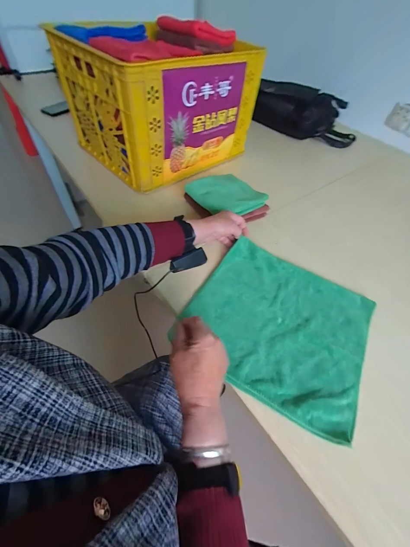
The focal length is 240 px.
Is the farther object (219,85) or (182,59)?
(219,85)

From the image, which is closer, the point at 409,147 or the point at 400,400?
the point at 400,400

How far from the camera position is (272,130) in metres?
1.098

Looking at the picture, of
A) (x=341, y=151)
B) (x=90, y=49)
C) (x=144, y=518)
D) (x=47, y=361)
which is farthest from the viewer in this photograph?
(x=341, y=151)

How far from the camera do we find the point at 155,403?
47.2 cm

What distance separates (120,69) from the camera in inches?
19.41

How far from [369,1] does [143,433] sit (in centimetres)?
161.8

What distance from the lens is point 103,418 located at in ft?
0.701

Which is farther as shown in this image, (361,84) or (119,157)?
(361,84)

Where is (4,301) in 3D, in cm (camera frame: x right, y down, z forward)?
(-18.4, 2.6, 22.3)

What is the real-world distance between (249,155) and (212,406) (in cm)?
113.0

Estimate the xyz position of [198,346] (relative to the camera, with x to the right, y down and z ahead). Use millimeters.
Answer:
(-9, 93, 307)

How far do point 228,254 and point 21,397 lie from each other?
17.55 inches

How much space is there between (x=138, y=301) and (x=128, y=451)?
0.374 meters

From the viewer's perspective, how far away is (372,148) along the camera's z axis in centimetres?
109.4

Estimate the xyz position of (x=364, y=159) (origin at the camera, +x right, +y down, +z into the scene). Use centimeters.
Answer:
(67.9, -48.4, 102.8)

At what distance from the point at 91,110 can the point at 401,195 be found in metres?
1.073

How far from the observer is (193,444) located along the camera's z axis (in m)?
0.248

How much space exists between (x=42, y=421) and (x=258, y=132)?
1.260 metres

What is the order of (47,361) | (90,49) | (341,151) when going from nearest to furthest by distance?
(47,361), (90,49), (341,151)

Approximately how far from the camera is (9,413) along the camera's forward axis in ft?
0.533

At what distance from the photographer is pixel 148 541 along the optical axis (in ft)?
0.554

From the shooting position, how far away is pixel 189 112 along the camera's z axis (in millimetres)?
635
